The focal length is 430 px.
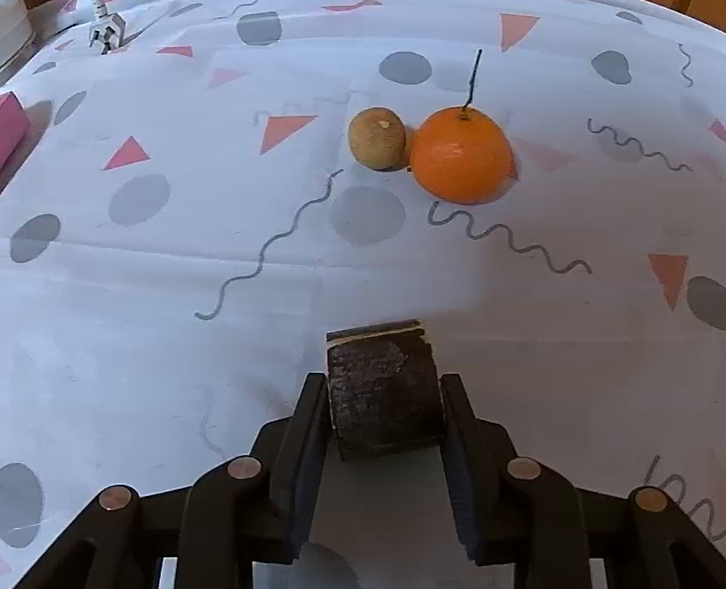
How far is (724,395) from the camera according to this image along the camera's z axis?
0.121 meters

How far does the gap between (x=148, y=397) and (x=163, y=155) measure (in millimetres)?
124

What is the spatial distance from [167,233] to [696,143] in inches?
11.71

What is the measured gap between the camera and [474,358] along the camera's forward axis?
0.446ft

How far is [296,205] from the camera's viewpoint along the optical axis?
0.173 meters

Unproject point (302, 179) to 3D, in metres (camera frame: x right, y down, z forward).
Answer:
(-0.026, -0.049, 0.181)

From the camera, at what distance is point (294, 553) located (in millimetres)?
68

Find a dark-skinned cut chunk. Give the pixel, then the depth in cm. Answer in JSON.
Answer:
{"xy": [385, 399], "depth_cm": 9.9}

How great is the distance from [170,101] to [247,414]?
0.619 ft

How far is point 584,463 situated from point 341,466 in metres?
0.075

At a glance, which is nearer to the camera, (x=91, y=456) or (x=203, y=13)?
(x=91, y=456)

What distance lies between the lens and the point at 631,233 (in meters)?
0.164

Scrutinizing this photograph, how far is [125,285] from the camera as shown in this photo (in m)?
0.150

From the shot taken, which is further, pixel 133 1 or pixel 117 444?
pixel 133 1

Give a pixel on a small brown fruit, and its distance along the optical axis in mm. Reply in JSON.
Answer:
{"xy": [376, 138], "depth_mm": 171}

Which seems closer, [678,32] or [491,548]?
[491,548]

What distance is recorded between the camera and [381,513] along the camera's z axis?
0.110 m

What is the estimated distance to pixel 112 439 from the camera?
11.9 centimetres

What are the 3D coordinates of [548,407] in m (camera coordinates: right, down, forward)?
(0.059, 0.037, 0.126)
